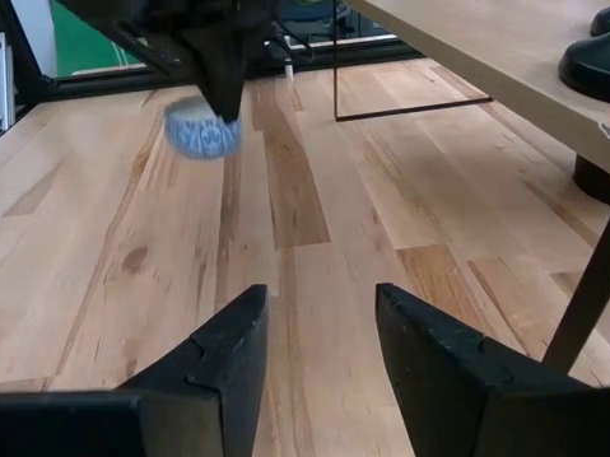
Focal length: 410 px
the depth at the point at <31, 315>, in cm? Answer: 27.9 cm
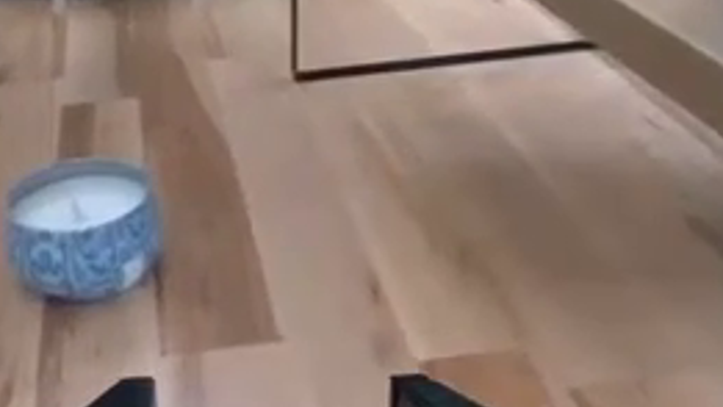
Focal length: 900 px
the depth at the point at <655, 53>, in cm? Answer: 18.4 cm
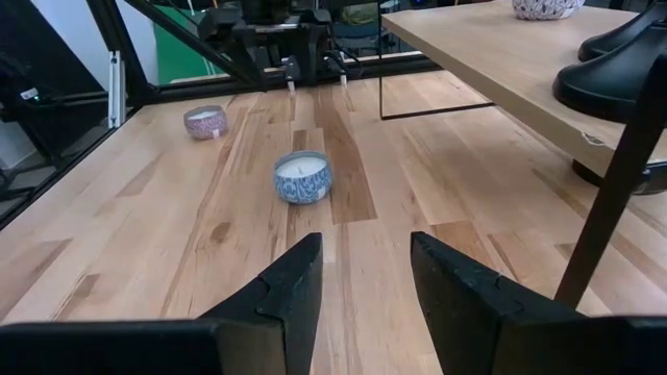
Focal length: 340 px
the depth at the point at <543, 198>, in cm? Answer: 33.1 cm
